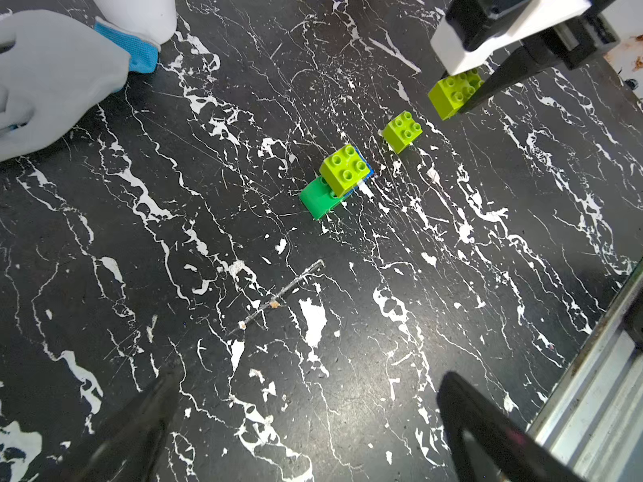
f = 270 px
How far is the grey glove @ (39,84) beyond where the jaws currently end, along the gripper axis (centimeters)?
19.8 centimeters

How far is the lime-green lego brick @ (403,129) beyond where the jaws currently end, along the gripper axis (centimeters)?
25.7 centimeters

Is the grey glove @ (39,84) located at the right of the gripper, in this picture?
no

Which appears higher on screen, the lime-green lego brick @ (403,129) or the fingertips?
the lime-green lego brick @ (403,129)

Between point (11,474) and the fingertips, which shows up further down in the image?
point (11,474)

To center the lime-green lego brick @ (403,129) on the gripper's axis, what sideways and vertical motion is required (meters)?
0.104 meters right and 0.052 meters up

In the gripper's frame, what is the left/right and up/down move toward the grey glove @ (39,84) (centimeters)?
23.2 centimeters left and 9.3 centimeters up

